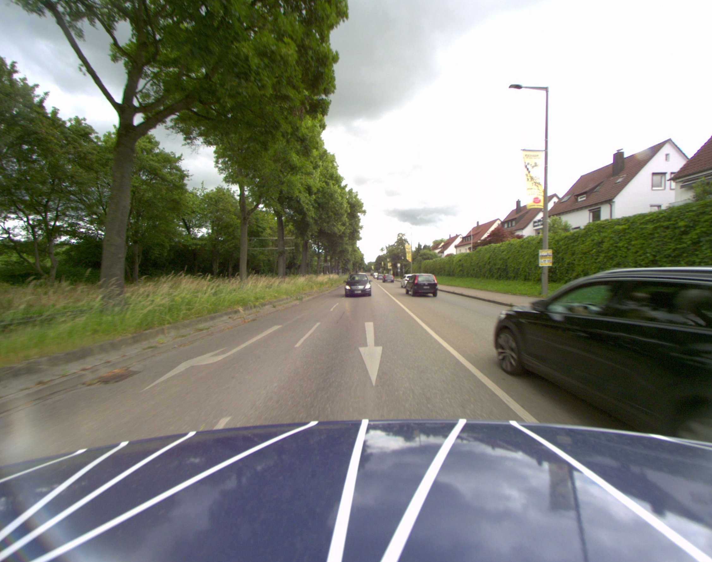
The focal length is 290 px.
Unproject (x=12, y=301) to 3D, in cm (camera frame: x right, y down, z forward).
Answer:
(-1607, 93, 1414)

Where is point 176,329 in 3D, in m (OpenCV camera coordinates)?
(-4.59, 1.24, 7.60)

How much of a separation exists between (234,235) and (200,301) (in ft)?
113

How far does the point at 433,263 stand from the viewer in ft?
161

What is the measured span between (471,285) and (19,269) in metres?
33.2

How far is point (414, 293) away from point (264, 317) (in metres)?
9.72

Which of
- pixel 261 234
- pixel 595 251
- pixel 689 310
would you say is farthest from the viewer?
pixel 261 234

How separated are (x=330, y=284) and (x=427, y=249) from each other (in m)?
41.8

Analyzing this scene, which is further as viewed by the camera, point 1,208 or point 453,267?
point 453,267

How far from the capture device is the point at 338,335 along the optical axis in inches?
311

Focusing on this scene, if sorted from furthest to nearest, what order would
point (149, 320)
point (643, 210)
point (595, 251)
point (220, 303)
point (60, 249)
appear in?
point (643, 210)
point (60, 249)
point (595, 251)
point (220, 303)
point (149, 320)

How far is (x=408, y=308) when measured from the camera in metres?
13.2

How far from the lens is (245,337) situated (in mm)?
8118

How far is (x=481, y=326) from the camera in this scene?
895 cm

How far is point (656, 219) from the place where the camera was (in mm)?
10822

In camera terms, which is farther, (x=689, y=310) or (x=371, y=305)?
(x=371, y=305)

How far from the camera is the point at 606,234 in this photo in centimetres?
1312

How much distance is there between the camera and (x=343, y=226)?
95.6 feet

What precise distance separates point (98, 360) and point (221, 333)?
11.0ft

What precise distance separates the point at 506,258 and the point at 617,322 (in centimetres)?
2203

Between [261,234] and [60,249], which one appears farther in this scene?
[261,234]

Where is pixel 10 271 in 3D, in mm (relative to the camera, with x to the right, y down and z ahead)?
(-21847, -598, 19074)

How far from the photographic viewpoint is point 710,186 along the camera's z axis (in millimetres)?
16236
